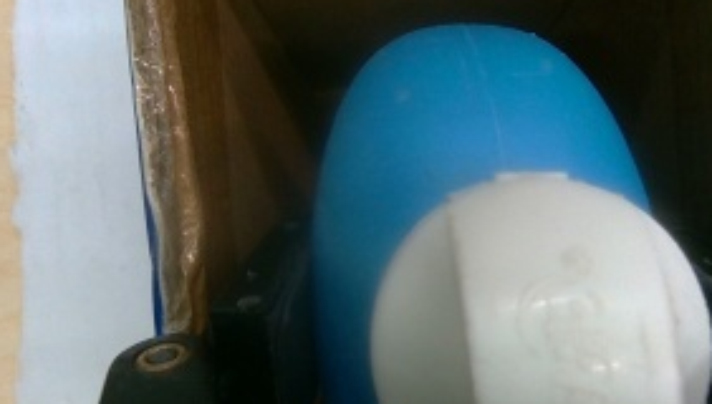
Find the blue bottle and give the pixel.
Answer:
(458, 140)

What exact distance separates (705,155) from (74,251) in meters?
0.261

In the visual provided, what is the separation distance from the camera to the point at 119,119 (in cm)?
26.8

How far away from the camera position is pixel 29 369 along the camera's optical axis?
0.884 ft

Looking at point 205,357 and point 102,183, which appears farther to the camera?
point 102,183

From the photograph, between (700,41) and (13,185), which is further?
(13,185)

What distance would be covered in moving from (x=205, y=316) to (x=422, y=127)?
39mm

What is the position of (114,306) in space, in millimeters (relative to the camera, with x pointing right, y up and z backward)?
(-109, -48, -264)

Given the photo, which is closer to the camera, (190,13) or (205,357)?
(205,357)

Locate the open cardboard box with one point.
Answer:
(180, 165)

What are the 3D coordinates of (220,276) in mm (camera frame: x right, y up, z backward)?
(-19, -11, -81)

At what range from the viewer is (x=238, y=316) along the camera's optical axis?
70mm

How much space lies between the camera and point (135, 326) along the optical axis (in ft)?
0.858

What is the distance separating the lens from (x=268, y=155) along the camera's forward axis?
0.124 metres

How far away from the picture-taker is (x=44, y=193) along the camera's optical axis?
27.2 cm

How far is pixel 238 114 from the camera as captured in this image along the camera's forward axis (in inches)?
4.68

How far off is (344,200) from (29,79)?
9.88 inches

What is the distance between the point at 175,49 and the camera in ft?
0.297

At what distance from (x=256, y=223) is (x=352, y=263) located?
3.0 cm
